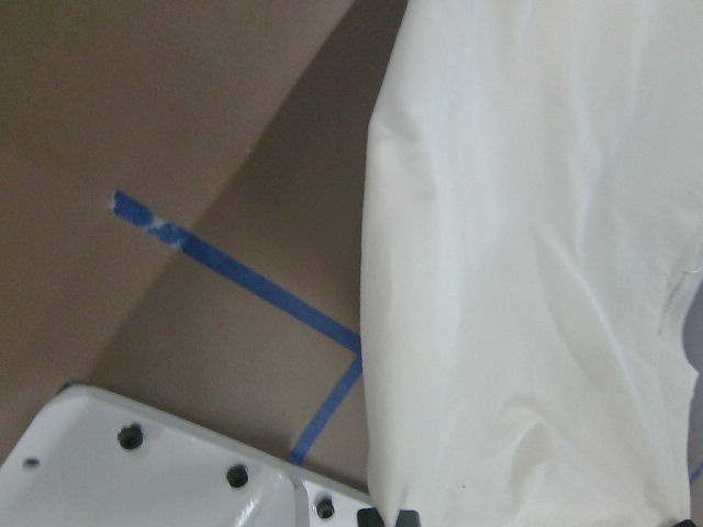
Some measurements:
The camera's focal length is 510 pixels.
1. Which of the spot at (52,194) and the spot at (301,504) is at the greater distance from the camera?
spot at (301,504)
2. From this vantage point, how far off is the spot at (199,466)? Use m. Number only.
0.265
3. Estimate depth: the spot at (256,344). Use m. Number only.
0.268
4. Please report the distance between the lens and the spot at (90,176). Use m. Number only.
0.220
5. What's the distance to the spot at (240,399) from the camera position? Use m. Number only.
0.272
